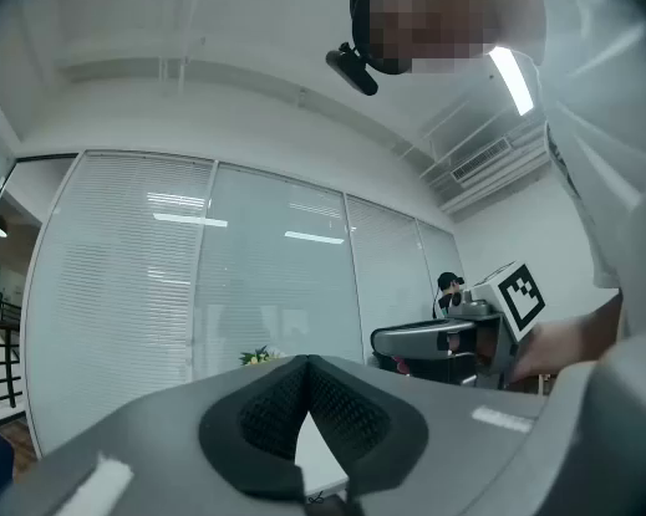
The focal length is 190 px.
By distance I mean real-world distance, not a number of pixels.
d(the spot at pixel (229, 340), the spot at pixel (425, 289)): 1.77 m
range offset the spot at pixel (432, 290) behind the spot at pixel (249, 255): 0.78 m
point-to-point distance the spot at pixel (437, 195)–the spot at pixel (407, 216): 1.25 m
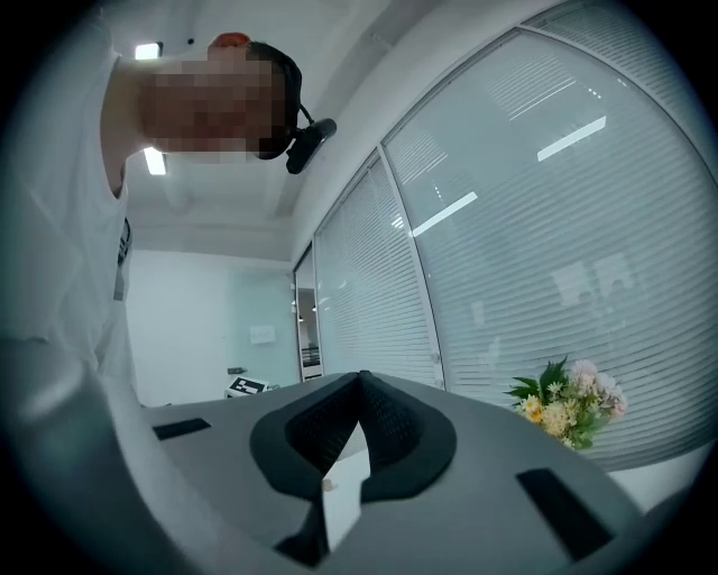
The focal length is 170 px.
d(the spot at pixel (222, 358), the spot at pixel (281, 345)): 0.73 m
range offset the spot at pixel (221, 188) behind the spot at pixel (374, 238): 0.96 m
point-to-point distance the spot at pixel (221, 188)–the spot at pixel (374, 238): 2.59 m
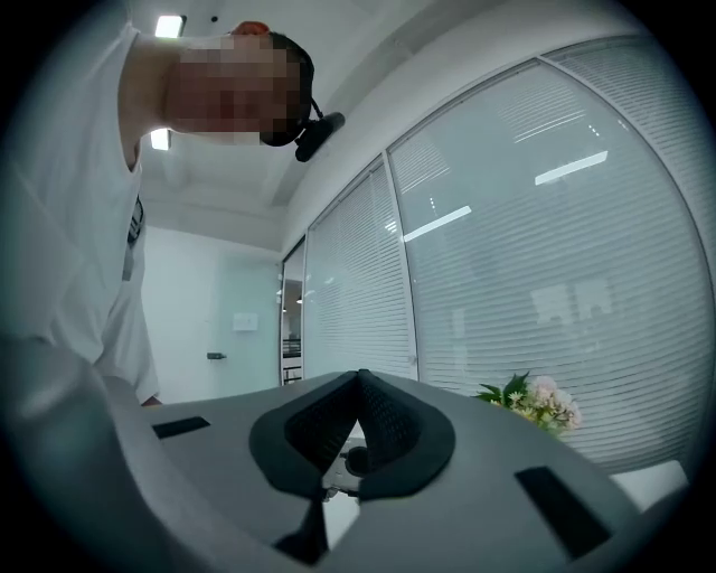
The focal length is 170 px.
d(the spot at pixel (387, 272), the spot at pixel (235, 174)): 2.70 m
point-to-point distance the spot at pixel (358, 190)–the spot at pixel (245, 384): 2.38 m
